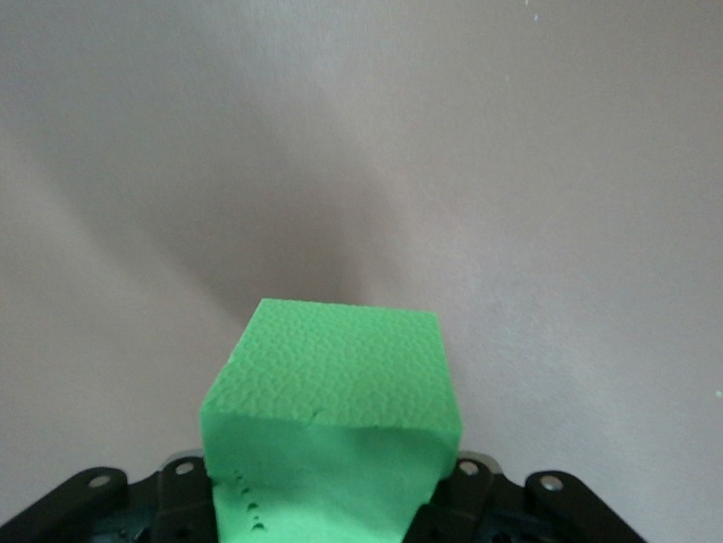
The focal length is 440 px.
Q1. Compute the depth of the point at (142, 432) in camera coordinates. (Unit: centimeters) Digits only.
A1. 24.3

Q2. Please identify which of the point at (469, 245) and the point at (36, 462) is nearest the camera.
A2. point at (469, 245)

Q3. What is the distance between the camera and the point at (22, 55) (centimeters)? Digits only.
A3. 19.8

